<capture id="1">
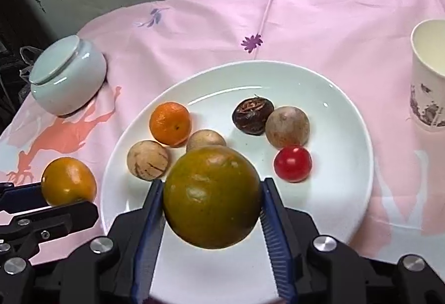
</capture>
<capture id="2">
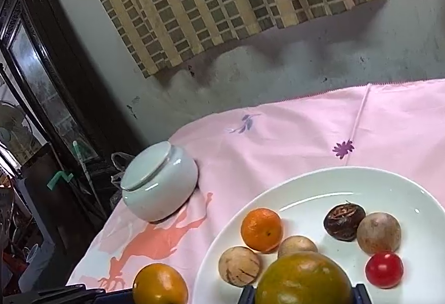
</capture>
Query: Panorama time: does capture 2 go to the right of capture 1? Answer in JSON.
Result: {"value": "no"}
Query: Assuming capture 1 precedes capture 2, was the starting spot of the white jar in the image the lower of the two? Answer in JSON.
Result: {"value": "no"}
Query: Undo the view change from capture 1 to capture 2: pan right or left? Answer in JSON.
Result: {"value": "right"}
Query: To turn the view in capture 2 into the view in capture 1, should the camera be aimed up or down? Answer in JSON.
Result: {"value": "down"}
